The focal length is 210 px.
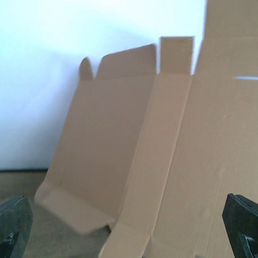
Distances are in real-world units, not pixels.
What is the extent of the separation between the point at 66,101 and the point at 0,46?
0.722 feet

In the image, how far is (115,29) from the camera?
0.575 m

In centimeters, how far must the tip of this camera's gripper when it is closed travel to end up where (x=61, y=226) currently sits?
56.6

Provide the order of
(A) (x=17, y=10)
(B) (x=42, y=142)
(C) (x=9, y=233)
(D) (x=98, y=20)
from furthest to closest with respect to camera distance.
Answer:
1. (B) (x=42, y=142)
2. (D) (x=98, y=20)
3. (A) (x=17, y=10)
4. (C) (x=9, y=233)

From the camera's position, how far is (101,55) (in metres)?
0.601

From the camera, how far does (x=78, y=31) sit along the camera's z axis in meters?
0.533

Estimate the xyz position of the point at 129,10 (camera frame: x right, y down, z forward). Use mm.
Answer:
(2, -318, 564)

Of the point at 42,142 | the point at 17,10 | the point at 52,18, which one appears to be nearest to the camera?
the point at 17,10

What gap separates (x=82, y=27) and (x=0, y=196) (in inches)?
19.92

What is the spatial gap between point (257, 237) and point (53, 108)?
0.626 metres

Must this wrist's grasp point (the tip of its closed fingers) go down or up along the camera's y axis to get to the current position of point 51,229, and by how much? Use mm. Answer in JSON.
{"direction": "down", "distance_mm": 234}

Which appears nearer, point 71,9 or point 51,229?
point 71,9

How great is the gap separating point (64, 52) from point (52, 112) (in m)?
0.185

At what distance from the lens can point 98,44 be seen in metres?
0.576

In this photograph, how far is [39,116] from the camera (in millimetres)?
623

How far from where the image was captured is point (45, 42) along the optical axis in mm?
512

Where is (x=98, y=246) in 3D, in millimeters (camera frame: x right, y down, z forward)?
(-84, 323, 574)

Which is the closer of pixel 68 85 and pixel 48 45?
pixel 48 45

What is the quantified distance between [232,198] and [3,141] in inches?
26.40

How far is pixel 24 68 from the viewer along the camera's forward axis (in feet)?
1.724

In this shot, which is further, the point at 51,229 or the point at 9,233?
the point at 51,229

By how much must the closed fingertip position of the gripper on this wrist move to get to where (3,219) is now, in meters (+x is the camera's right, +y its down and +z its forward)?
(-0.044, -0.003, -0.021)

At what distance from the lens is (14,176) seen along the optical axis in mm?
647

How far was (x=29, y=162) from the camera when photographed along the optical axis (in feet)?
2.309

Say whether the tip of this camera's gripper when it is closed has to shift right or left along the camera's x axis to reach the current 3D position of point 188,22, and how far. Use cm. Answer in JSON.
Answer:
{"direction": "right", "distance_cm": 19.0}

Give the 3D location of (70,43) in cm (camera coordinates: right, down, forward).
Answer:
(-15.1, -22.0, 54.1)

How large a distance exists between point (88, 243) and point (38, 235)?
13.2 centimetres
